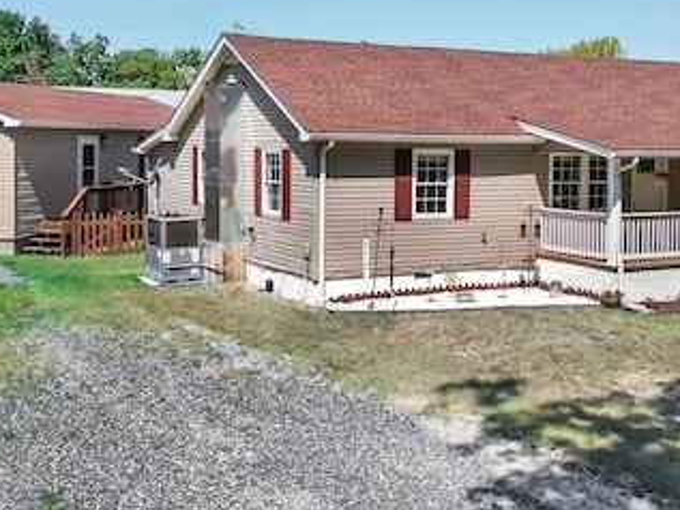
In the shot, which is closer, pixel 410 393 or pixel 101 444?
pixel 101 444

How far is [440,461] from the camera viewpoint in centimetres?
768

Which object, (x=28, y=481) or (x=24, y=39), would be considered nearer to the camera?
(x=28, y=481)

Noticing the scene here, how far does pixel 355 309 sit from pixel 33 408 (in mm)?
6481

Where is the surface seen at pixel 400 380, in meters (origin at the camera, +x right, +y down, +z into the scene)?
(0.74, 1.51, 10.29)

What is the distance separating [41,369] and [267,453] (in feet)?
12.9

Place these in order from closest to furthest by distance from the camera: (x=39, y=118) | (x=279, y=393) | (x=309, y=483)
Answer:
(x=309, y=483) < (x=279, y=393) < (x=39, y=118)

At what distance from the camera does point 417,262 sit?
15.7 metres

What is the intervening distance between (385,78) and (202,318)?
6.73 meters

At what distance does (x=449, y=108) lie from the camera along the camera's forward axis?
16398mm

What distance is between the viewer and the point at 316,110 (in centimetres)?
1490

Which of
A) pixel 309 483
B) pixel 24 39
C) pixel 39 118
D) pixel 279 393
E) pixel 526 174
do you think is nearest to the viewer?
pixel 309 483

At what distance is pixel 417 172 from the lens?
50.9ft

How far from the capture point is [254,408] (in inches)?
360

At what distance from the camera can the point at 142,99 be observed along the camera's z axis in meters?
29.6

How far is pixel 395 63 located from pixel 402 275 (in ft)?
17.8

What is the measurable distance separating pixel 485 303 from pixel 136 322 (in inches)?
234

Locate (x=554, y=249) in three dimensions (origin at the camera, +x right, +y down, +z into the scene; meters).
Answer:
(4.19, -0.11, 16.32)

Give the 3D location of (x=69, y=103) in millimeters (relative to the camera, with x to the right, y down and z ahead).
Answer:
(-7472, -4205, 23598)

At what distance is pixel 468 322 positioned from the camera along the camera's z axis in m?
13.4

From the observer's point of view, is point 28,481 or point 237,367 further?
point 237,367

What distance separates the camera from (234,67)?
17595mm

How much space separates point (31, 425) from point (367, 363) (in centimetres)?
425
